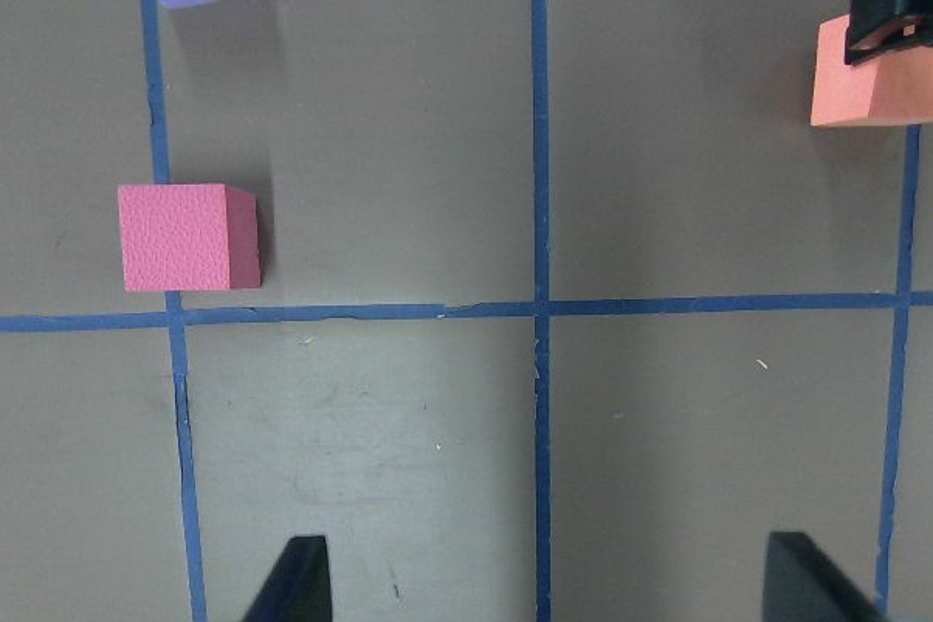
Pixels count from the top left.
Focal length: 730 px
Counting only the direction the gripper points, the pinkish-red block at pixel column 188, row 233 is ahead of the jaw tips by 26 centimeters.
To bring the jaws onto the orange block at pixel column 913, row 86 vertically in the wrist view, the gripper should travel 14 centimeters up.
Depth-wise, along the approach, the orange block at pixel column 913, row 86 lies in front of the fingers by 28 centimeters.
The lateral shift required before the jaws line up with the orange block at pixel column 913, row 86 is 21 centimeters right.
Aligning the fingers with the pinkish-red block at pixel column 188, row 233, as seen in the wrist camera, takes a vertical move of 6 centimeters up.
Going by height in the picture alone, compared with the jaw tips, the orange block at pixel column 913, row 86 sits higher.
